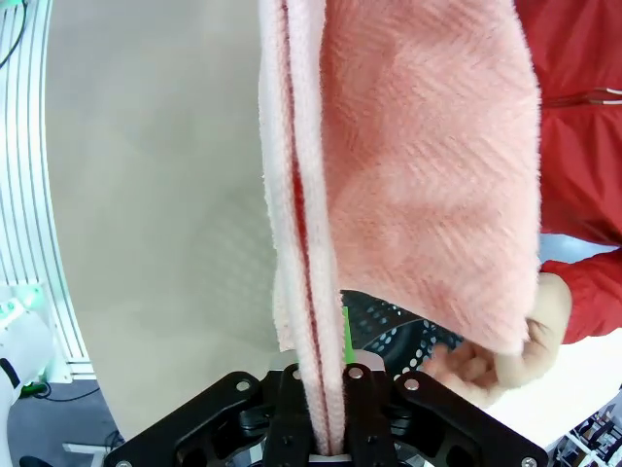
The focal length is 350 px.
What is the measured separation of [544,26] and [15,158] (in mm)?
891

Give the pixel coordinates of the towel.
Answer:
[408,164]

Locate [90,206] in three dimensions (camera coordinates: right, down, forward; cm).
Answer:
(-32.2, -4.7, 44.1)

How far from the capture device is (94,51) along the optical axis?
15.21 inches

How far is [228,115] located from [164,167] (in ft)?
0.38

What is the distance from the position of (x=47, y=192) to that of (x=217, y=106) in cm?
39.9

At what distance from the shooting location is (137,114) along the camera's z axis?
1.405 ft

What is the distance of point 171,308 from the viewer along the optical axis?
506 millimetres

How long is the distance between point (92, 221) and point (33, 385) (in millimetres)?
479

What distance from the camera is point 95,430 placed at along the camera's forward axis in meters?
1.50

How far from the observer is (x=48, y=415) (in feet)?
4.63

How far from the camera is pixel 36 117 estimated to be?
0.50 m

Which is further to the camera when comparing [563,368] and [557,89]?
[563,368]

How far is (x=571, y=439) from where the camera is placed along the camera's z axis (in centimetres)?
212.2

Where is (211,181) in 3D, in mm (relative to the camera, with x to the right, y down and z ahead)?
(-142, -81, 477)

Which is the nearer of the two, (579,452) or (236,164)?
(236,164)

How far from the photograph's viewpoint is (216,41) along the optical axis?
0.43 meters

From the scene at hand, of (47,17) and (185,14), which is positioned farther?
(47,17)
